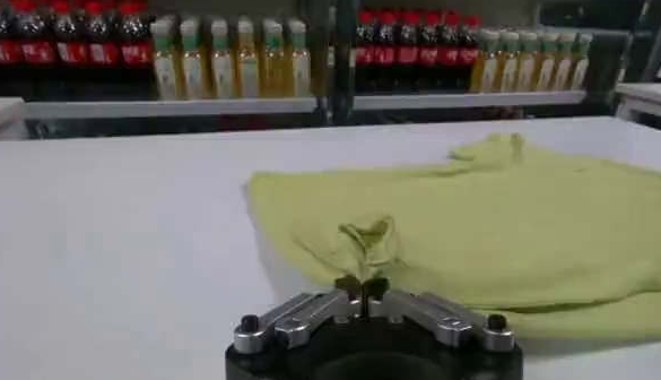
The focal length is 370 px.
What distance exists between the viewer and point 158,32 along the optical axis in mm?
972

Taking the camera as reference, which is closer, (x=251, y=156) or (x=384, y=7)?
(x=251, y=156)

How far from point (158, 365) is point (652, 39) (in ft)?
9.310

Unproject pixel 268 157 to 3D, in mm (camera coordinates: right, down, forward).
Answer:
(-83, -43, 501)

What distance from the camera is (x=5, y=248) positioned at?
0.310m

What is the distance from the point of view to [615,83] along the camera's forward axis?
1.232 m

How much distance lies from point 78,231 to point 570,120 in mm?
835

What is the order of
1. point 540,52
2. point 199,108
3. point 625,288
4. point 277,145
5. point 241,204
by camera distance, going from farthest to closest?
point 540,52, point 199,108, point 277,145, point 241,204, point 625,288

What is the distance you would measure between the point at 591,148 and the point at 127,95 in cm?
107.5

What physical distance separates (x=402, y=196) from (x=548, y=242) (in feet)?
0.495

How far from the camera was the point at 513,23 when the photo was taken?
1528 mm

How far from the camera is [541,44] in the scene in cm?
124.0

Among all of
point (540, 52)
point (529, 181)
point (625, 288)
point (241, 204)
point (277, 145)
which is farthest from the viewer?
point (540, 52)

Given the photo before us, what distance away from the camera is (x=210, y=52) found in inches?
40.95

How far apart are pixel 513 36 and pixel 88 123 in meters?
1.389

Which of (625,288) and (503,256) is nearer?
(625,288)

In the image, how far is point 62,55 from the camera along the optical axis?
3.083 ft

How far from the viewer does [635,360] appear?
22.5cm

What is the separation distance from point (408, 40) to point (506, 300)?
1.039m

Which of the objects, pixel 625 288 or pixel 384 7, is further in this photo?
pixel 384 7

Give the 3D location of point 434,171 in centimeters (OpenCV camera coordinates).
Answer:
(13.3, -2.4, 47.3)

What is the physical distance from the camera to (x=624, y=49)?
3.938 feet

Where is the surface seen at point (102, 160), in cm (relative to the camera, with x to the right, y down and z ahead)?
(-28.9, -3.8, 47.7)
